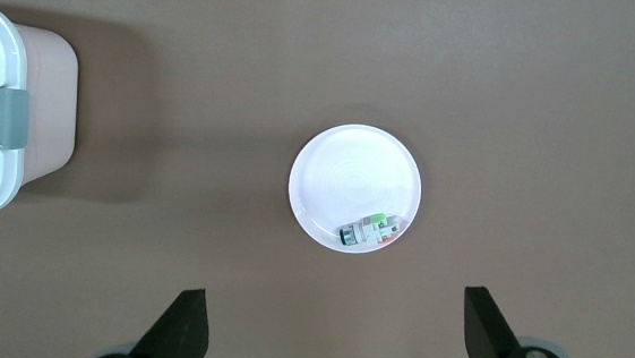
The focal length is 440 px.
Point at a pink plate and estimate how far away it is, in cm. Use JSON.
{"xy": [352, 165], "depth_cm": 62.0}
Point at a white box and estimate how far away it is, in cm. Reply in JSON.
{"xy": [34, 108], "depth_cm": 50.4}
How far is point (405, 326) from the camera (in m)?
0.661
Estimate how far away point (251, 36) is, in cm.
60.1
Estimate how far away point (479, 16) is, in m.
0.595
